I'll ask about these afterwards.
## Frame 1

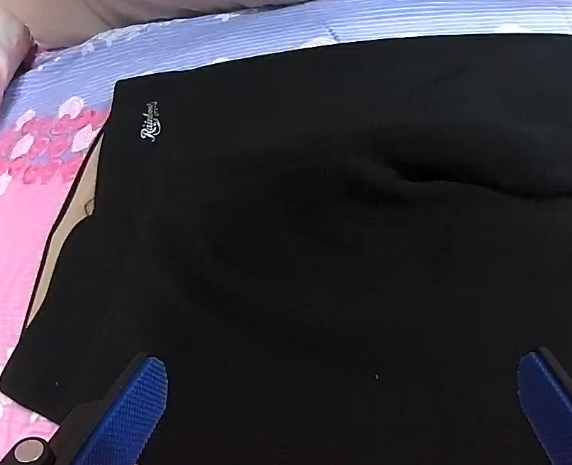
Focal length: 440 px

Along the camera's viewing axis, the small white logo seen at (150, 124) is 37.9cm out.
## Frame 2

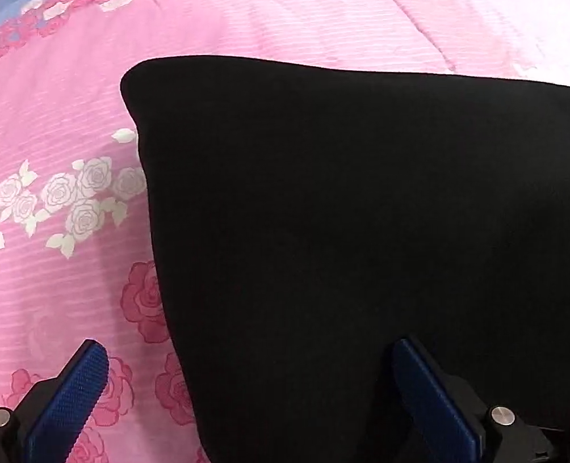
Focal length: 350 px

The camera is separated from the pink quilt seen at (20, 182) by 17.4cm.
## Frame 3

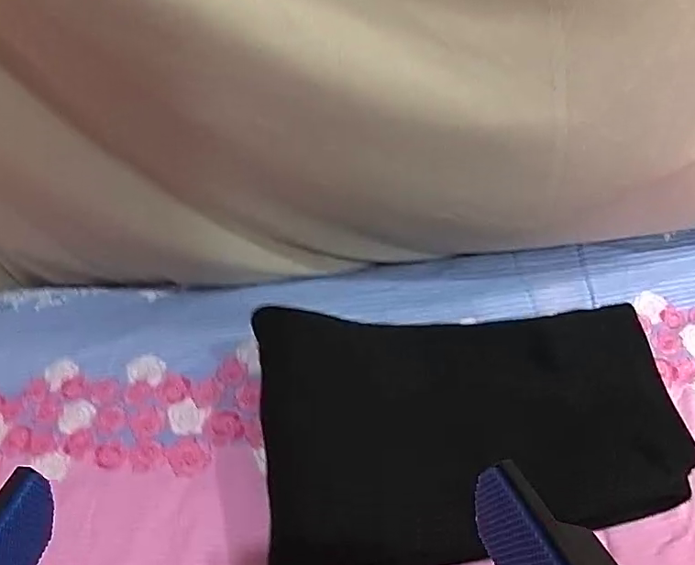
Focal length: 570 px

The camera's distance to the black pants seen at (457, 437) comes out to 39.7cm.
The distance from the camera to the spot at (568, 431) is 40.0cm.
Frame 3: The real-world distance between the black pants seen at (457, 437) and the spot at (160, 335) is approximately 29.3cm.
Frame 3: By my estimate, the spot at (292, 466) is 37.1cm from the camera.
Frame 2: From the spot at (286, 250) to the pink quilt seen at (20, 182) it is 18.0cm.
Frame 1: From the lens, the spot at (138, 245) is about 31.4cm away.
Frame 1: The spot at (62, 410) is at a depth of 26.1cm.
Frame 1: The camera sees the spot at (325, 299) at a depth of 25.8cm.
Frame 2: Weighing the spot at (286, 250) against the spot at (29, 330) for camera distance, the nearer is the spot at (286, 250).
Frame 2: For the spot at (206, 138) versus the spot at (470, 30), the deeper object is the spot at (470, 30).
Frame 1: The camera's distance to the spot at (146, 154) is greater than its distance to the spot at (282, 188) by 6.9cm.
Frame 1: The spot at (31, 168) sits 42.5cm from the camera.
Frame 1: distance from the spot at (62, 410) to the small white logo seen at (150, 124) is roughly 25.1cm
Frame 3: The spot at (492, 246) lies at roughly 51.5cm from the camera.
